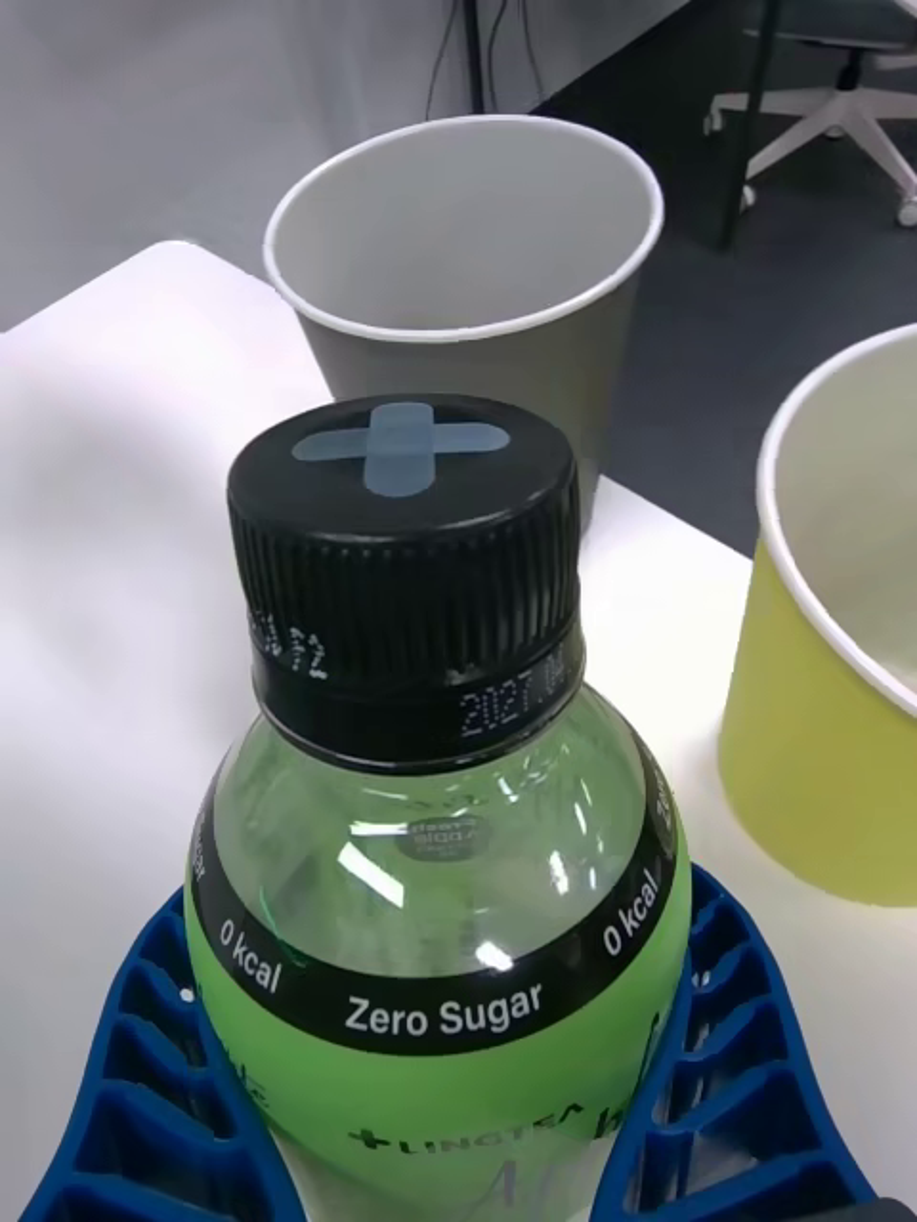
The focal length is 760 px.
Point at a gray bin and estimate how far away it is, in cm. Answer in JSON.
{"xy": [469, 285], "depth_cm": 52.3}
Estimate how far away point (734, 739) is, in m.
0.390
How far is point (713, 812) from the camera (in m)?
0.431
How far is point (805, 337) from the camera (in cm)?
170.2
